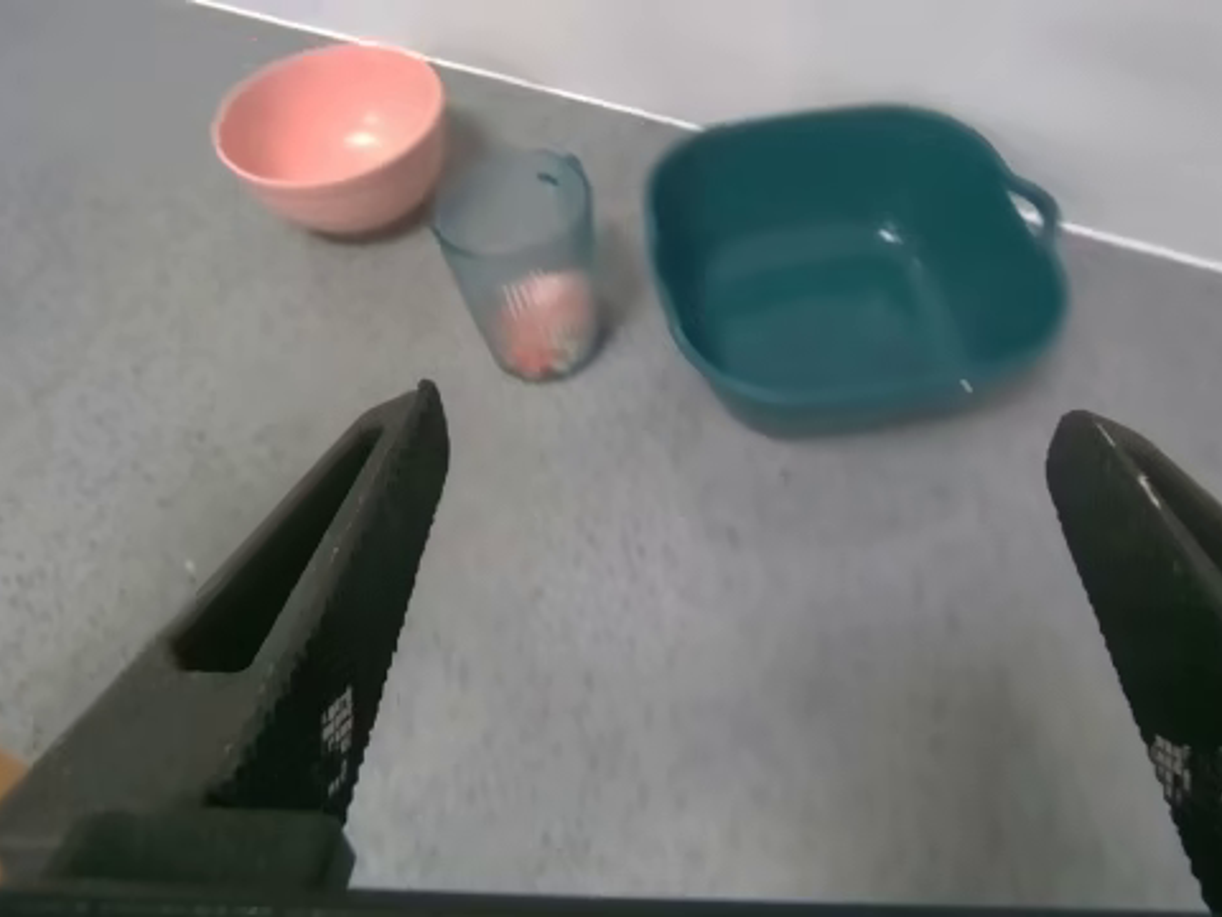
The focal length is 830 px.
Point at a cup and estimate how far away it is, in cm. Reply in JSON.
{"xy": [515, 255], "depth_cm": 41.2}
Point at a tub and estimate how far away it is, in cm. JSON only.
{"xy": [851, 268], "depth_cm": 53.8}
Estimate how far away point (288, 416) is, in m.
0.500
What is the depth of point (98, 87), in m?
0.697
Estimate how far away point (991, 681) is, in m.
0.396
